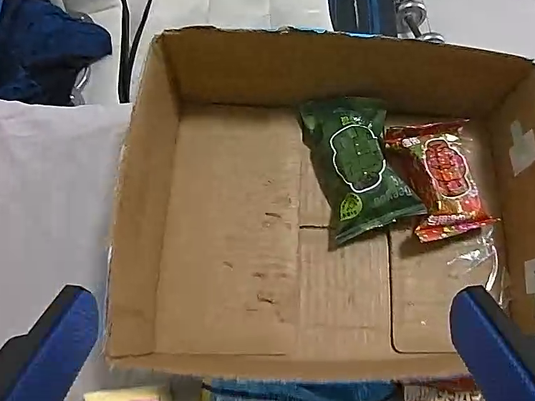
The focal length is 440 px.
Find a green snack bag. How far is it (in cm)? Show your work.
Position in the image: (358, 167)
Endpoints: (328, 98), (380, 229)
Size in pixels = √((380 − 328)² + (229 − 98)²) = 141 px
Real size ≈ 12.6 cm
Depth = focal length × real size / size in pixels = 440 × 12.6 / 141 = 39.3 cm
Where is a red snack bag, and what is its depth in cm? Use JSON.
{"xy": [444, 177], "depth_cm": 36.2}
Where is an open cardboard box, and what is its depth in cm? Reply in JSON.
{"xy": [132, 189], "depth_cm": 30.0}
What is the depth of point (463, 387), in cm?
30.1
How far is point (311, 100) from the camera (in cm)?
40.1
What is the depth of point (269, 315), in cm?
34.3
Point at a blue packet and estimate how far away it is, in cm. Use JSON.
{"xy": [290, 393], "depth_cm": 30.9}
